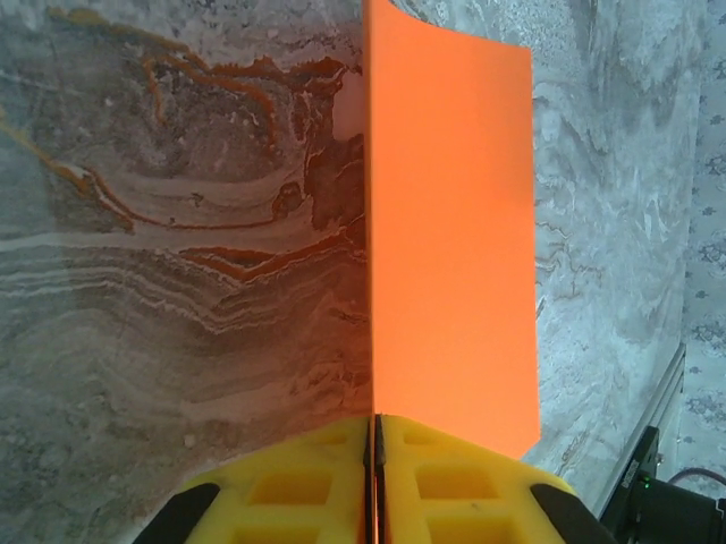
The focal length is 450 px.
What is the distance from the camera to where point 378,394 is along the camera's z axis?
0.438 feet

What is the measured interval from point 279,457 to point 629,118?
0.339 m

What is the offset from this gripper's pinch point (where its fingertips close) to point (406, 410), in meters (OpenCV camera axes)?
(0.011, 0.010, 0.052)

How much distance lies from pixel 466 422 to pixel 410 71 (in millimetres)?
129

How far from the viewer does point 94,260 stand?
0.251ft

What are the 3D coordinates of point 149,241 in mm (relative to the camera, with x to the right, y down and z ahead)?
(-41, -6, 83)

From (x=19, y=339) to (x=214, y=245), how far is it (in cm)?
3.7

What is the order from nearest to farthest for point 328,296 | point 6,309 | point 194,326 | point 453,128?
point 6,309
point 194,326
point 328,296
point 453,128

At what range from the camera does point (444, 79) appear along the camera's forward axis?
145mm

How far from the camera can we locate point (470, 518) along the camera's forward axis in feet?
0.183

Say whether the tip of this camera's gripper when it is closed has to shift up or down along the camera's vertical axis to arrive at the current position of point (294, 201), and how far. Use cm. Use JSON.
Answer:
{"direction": "up", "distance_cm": 5.2}

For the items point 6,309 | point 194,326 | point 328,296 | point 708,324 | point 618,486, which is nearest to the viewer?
point 6,309

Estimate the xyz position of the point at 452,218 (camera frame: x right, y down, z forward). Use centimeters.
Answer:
(2.9, -1.9, 15.4)

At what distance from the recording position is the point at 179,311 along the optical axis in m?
0.089

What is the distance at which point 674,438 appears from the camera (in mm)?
629

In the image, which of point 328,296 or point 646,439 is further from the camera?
point 646,439

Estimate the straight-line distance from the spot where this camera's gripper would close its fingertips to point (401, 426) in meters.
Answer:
0.014

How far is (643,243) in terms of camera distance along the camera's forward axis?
0.380 meters

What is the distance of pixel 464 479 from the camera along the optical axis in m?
0.069

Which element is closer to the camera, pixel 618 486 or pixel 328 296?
pixel 328 296

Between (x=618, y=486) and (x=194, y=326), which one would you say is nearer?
(x=194, y=326)

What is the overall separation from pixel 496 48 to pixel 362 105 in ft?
0.261

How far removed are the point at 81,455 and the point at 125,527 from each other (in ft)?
0.061

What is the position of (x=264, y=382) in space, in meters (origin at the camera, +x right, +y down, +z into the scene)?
(-0.025, 0.026, 0.105)

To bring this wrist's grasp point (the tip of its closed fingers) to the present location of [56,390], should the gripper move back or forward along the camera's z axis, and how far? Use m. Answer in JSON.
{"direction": "back", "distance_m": 0.019}

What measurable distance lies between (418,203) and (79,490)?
0.109 m

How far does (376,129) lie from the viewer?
0.405ft
